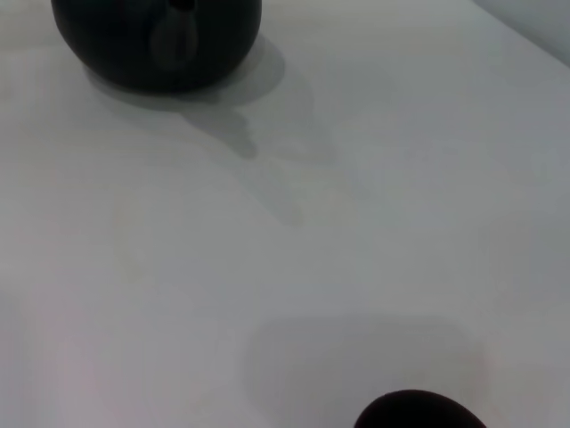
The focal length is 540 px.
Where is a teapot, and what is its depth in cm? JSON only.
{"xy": [156, 40], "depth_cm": 29.4}
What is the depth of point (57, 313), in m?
0.23
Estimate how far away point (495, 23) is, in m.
0.47
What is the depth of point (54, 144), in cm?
31.4
